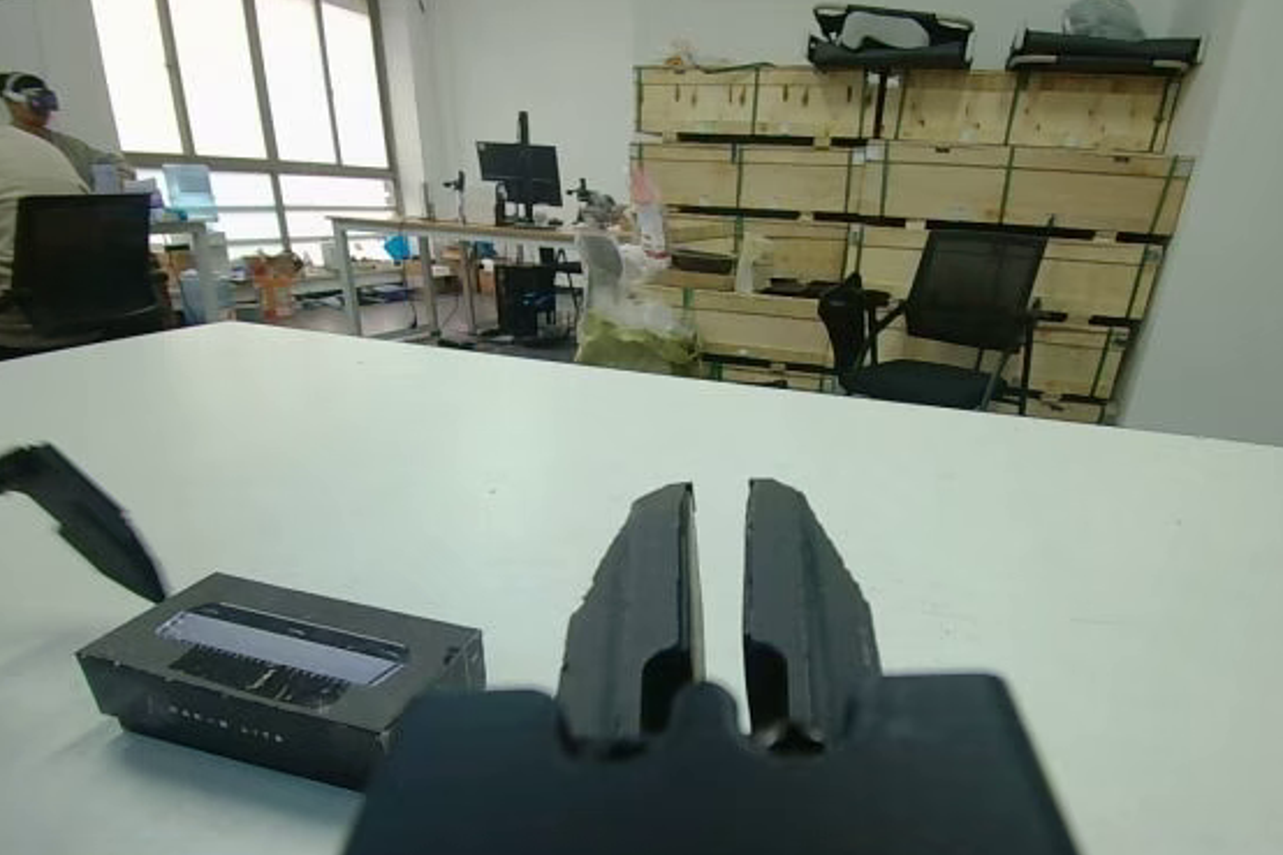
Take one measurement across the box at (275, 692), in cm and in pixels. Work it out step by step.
Real size ~ 6.1 cm
Opposite edges: (259, 765), (298, 591)
Size in the image = sqrt((298 - 259)**2 + (765 - 591)**2) = 178 px
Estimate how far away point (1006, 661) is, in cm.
29.3
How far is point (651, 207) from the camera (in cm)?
309.9
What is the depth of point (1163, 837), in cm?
20.9
